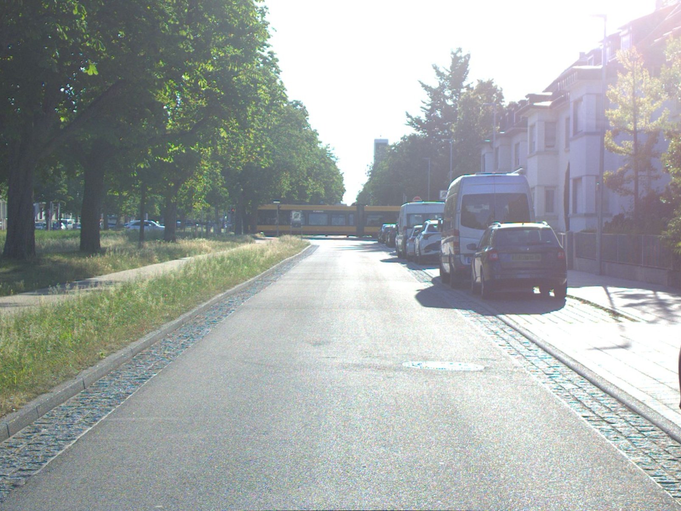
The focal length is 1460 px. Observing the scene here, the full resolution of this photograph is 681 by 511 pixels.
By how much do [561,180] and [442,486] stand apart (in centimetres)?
6169

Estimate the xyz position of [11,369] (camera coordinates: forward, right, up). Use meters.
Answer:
(13.81, -3.10, -1.07)

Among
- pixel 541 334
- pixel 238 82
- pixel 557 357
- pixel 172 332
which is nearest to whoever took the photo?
pixel 557 357

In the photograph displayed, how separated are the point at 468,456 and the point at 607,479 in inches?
40.7

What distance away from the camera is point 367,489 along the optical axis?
27.4 feet

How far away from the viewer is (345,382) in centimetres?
1378

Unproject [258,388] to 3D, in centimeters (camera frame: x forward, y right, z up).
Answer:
(1329, -75, -120)

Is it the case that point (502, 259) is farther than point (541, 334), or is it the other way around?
point (502, 259)

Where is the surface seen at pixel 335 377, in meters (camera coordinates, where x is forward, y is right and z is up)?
(14.18, -0.05, -1.18)

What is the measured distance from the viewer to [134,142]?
4673cm

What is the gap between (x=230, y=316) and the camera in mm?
23726

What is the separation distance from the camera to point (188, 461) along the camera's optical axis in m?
9.13

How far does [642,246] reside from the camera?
119ft

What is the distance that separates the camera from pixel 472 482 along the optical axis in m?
8.68

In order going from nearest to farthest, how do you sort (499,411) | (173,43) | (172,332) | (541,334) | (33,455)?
(33,455)
(499,411)
(172,332)
(541,334)
(173,43)

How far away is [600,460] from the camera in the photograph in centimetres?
971

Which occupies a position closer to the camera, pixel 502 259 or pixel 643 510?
pixel 643 510

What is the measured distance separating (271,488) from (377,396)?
4.42 m

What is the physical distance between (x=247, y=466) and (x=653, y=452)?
3069 millimetres

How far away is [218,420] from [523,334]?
10.5m

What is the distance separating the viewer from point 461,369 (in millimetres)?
15249

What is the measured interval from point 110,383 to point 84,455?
4503mm

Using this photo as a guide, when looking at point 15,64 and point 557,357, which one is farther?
point 15,64
